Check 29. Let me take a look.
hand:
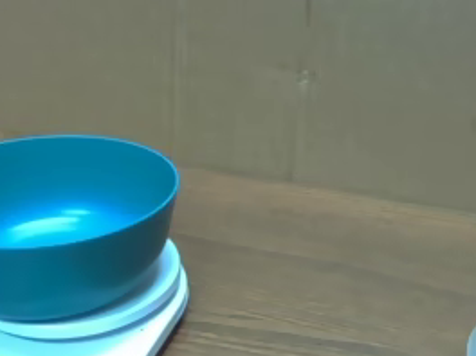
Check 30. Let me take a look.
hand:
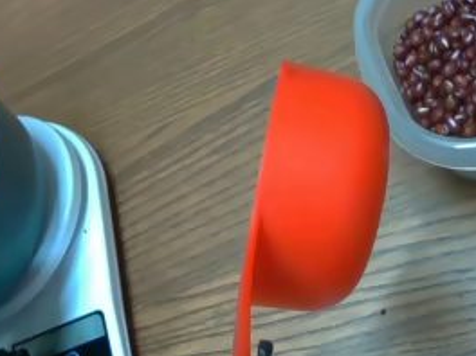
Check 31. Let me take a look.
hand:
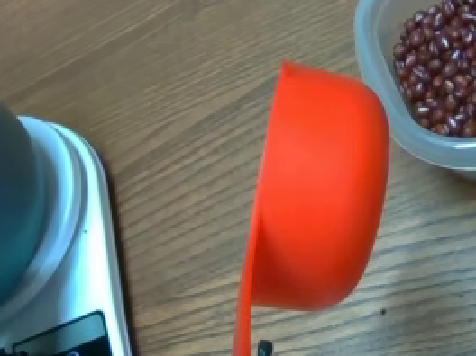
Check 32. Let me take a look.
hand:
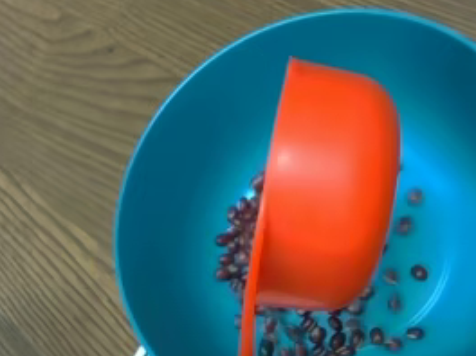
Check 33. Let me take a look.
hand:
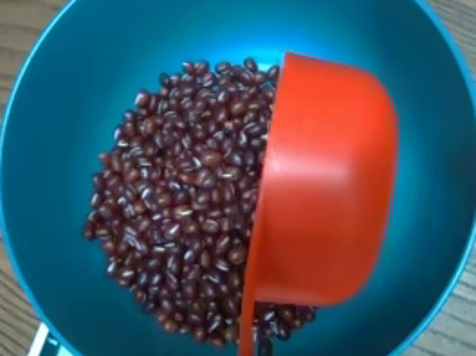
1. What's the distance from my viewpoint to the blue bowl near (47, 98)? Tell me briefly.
The blue bowl near (47, 98) sits 22.7cm from the camera.
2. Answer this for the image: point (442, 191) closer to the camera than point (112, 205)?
yep
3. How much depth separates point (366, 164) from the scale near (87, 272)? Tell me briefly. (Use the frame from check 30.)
The front-to-back separation from point (366, 164) back to the scale near (87, 272) is 21.5cm.
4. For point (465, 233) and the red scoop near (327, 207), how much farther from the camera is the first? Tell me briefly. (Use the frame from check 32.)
Point (465, 233) is more remote from the camera than the red scoop near (327, 207) by 12.3cm.
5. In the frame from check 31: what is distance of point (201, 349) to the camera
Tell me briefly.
Point (201, 349) is at a depth of 32.2cm.
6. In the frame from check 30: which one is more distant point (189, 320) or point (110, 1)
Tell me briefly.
For point (189, 320) versus point (110, 1), the deeper object is point (110, 1).
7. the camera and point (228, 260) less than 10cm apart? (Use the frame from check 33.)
nope
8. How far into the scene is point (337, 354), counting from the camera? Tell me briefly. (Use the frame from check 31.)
Point (337, 354) has a depth from the camera of 28.9cm.
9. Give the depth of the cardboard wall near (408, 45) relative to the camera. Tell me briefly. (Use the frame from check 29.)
In camera coordinates, the cardboard wall near (408, 45) has a depth of 57.1cm.
